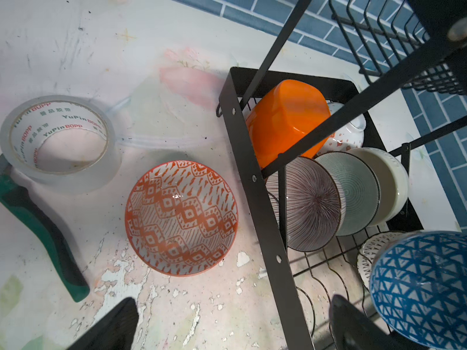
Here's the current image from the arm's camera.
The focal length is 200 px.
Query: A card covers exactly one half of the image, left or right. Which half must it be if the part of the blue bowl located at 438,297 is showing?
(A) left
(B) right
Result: A
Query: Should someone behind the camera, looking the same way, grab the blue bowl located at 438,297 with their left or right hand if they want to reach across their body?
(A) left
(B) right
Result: A
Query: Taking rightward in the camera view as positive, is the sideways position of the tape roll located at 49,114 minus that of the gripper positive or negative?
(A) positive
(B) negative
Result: B
